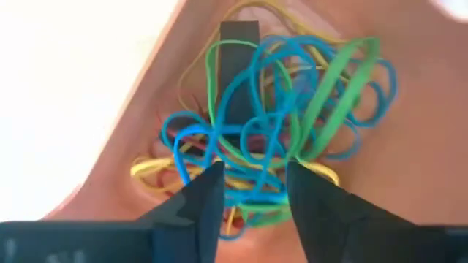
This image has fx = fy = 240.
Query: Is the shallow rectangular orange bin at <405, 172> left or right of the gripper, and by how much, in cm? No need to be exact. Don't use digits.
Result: Eight centimetres to the right
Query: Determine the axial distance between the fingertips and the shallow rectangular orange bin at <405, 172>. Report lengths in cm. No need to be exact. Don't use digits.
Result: One centimetre
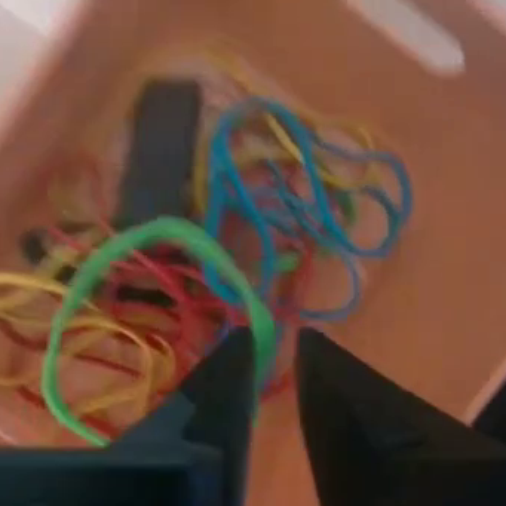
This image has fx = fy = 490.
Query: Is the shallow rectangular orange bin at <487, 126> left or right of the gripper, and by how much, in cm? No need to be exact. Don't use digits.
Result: Six centimetres to the right
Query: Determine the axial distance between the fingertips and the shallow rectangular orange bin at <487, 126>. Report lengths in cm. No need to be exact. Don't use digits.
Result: Four centimetres
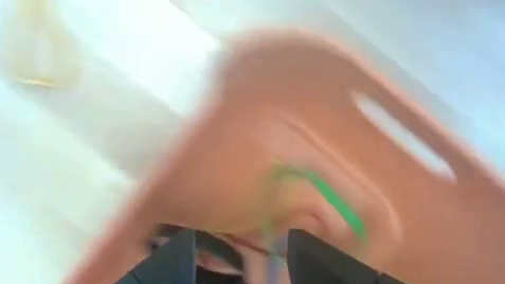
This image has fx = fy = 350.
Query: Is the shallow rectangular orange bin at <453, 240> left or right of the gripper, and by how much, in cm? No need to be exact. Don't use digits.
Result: Thirteen centimetres to the right
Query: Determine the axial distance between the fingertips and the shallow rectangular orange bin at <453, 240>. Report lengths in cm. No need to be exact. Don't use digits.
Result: Seven centimetres
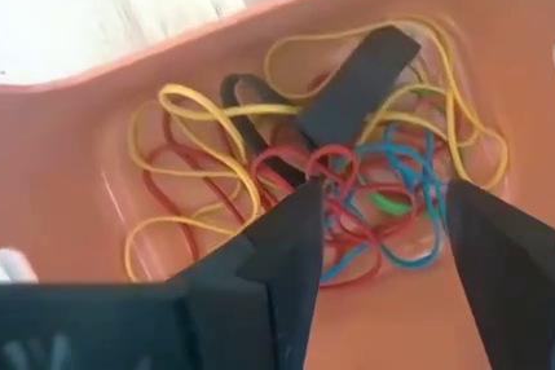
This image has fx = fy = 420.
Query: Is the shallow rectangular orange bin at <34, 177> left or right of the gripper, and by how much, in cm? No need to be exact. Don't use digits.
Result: Twelve centimetres to the left
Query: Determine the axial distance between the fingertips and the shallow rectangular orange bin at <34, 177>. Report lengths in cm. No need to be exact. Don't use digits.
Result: Four centimetres
